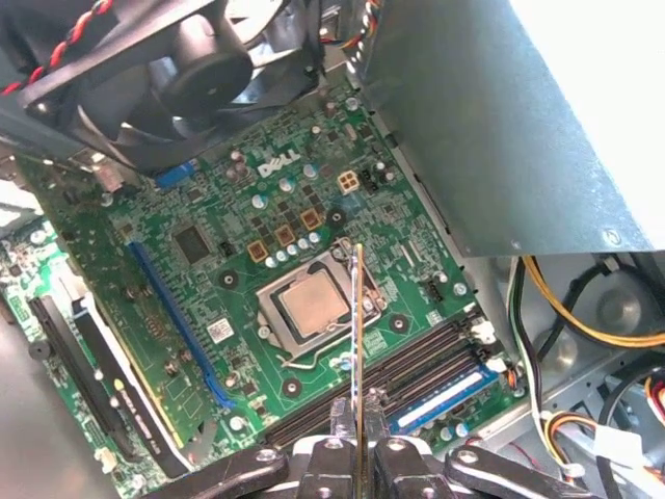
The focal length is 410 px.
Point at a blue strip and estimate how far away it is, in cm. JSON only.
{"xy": [137, 248], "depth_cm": 23.6}
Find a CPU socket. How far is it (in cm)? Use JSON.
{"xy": [303, 306], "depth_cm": 24.4}
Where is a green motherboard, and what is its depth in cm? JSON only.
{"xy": [213, 262], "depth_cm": 24.8}
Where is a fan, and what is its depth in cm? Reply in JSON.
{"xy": [183, 73], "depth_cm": 13.7}
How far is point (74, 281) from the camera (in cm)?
23.3
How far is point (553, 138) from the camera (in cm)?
12.8
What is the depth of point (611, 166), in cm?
11.4
